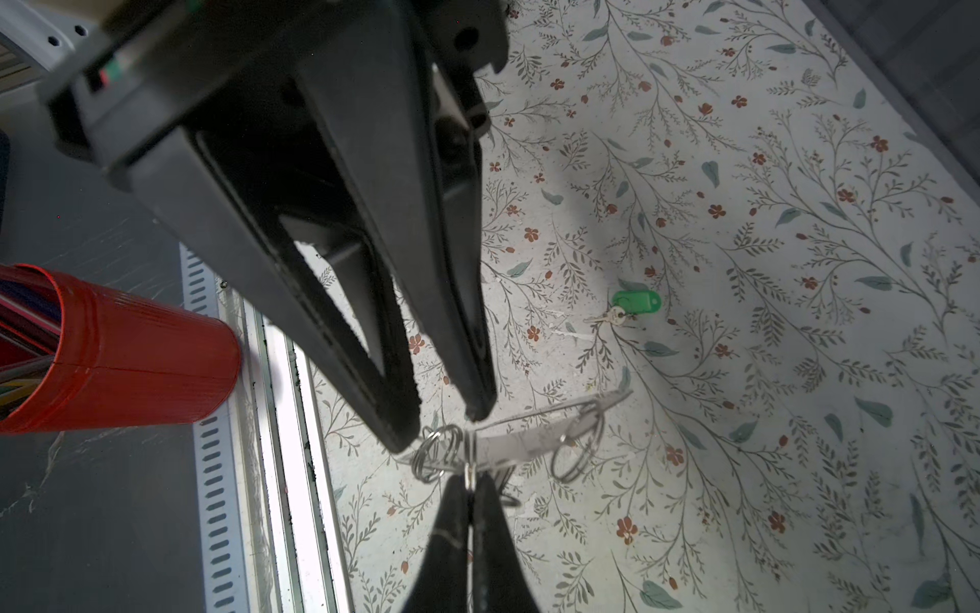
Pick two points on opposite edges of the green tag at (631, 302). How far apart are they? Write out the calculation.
Real span ≈ 5.1 cm
Endpoints: (611, 303), (661, 301)
Span in pixels = √((661 - 611)² + (303 - 301)²) = 50 px
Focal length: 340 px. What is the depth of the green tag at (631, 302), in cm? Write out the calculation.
Distance = focal length · real span / span in pixels = 340 · 5.1 / 50 = 34.7 cm
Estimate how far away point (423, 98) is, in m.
0.065
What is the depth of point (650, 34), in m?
0.445
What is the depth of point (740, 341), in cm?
33.6
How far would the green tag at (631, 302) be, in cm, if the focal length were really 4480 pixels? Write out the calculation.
Distance = focal length · real span / span in pixels = 4480 · 5.1 / 50 = 457.0 cm
